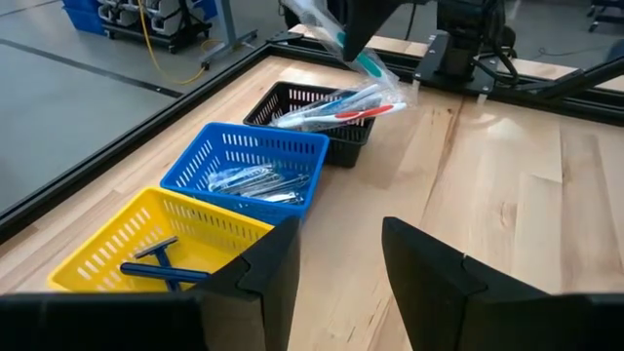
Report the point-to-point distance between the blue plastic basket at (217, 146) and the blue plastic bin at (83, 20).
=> 386.1 cm
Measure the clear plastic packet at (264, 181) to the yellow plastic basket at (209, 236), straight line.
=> 9.0 cm
